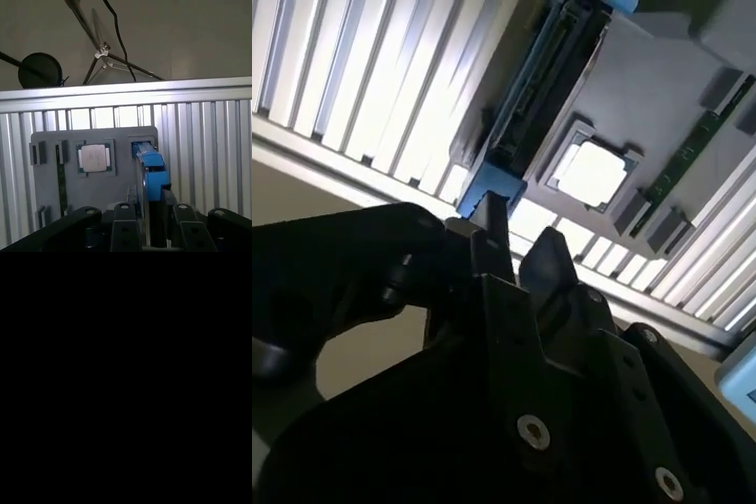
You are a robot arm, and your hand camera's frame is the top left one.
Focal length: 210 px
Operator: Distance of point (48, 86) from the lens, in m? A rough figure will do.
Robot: 1.13 m.
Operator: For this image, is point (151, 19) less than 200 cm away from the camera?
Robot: Yes.
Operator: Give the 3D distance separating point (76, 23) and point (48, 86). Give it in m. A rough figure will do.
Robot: 0.38 m.
